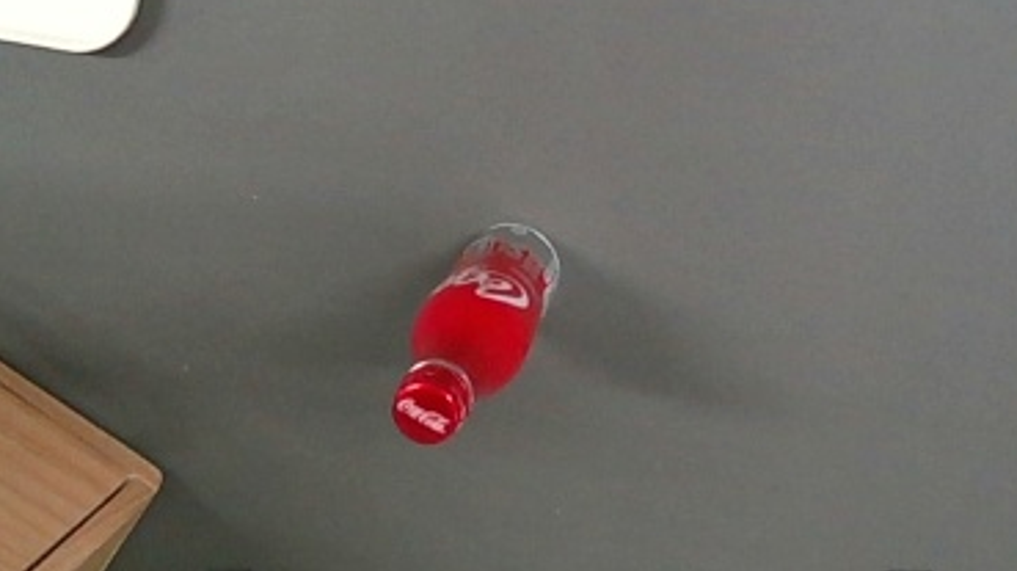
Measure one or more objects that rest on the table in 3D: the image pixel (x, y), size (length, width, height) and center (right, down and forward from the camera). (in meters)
1. red coca-cola bottle: [478, 329], [0.049, 0.041, 0.191], [-0.009, 0.009, 0.500] m

